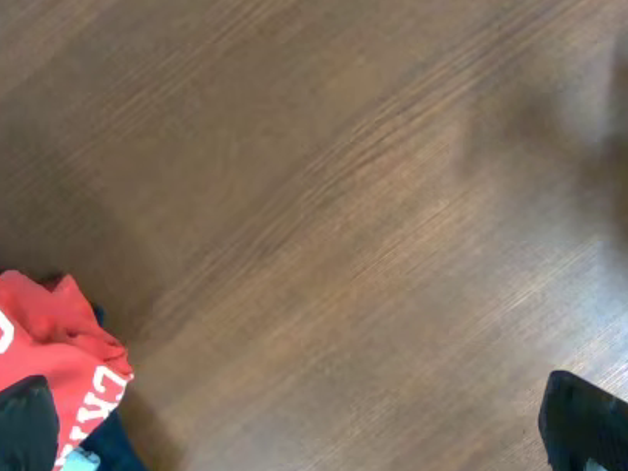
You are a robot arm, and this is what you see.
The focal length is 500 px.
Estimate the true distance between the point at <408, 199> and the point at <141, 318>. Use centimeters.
Estimated: 26.1 cm.

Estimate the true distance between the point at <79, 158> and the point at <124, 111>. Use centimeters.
Estimated: 5.9 cm.

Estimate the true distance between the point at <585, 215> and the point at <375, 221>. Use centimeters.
Estimated: 18.2 cm.

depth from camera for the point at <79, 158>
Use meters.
Somewhere near 0.454 m.

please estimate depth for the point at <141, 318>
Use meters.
About 0.450 m from the camera.

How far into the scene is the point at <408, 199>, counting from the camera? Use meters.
It's 0.443 m away.

